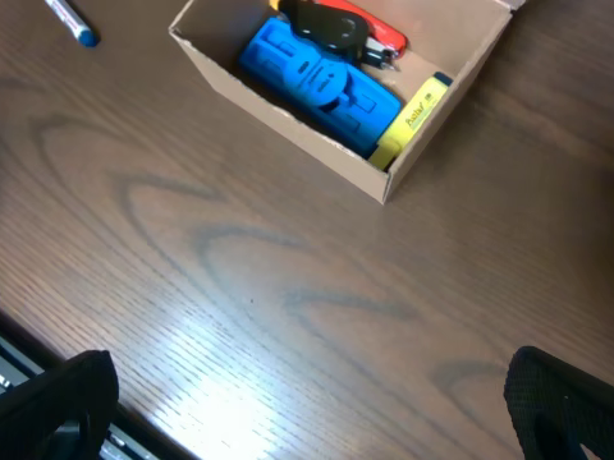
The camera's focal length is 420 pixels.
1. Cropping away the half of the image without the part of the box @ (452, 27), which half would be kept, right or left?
right
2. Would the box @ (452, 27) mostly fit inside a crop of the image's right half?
yes
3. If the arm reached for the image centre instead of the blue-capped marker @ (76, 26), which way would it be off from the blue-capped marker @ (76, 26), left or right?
right
